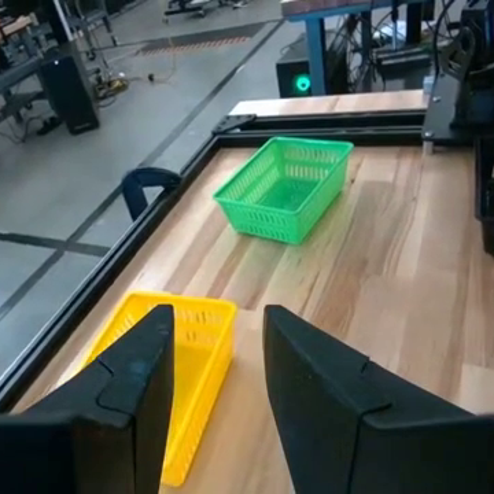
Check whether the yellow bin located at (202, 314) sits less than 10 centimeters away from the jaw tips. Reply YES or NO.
NO
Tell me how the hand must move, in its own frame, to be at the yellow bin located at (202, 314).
right 0.6 centimeters, then down 13.4 centimeters, then forward 25.7 centimeters
